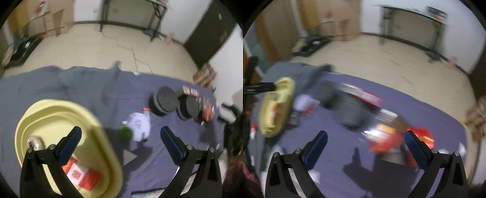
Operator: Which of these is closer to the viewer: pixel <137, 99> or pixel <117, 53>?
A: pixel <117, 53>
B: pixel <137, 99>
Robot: B
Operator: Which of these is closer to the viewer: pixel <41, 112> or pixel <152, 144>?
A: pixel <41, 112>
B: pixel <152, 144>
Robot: A
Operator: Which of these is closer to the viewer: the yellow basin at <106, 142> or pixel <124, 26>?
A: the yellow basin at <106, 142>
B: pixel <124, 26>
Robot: A
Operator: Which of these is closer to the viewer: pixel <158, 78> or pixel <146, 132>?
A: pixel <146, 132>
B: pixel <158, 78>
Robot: A
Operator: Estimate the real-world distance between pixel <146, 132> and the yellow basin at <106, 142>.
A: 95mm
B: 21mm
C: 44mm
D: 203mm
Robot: A
